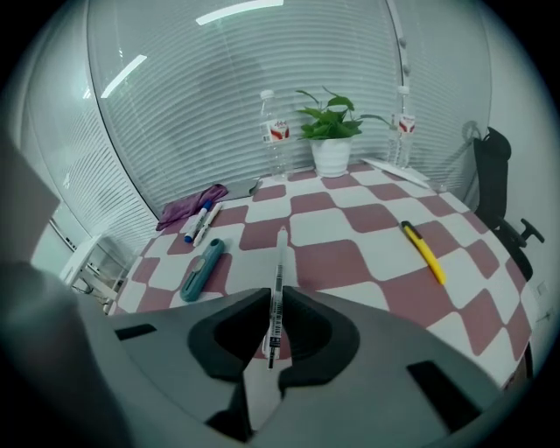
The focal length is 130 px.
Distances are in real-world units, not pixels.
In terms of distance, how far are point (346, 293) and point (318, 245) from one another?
0.238ft

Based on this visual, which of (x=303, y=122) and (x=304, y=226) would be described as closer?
(x=304, y=226)

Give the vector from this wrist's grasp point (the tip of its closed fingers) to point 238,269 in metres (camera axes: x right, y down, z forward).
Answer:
(-0.049, 0.012, 0.067)

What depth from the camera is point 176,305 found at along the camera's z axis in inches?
5.50

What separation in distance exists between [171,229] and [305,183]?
0.381 m

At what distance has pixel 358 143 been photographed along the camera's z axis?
1.229 ft

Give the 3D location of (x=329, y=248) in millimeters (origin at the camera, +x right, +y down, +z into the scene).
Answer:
(68, 36, 169)

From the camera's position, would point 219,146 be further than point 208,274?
Yes

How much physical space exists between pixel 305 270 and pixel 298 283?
0.019 m

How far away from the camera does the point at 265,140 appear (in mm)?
296

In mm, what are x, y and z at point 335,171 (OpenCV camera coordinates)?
(144, -127, 307)

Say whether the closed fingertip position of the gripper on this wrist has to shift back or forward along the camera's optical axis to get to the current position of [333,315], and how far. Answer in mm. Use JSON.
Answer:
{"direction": "back", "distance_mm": 45}

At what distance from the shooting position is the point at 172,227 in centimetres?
30.9

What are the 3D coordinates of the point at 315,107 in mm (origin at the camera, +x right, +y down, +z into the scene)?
(110, -344, 315)

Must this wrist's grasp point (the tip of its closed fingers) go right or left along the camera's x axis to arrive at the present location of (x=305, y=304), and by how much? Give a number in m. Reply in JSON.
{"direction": "right", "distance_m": 0.024}

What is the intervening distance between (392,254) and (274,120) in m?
0.338

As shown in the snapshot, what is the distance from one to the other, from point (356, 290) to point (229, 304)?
0.125 meters

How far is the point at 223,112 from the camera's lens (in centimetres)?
31.3

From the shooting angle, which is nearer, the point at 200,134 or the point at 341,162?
the point at 341,162

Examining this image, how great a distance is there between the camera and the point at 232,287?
6.05 inches

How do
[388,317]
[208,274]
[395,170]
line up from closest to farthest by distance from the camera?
[388,317], [208,274], [395,170]

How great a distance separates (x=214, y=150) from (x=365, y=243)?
0.484m

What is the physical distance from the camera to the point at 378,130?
1.124ft

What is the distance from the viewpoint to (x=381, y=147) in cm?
37.4

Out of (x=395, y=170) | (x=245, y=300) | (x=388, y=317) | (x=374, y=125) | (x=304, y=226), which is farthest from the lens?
(x=374, y=125)

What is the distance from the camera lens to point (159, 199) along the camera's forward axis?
1.561 ft

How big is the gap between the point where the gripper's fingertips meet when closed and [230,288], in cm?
7.8
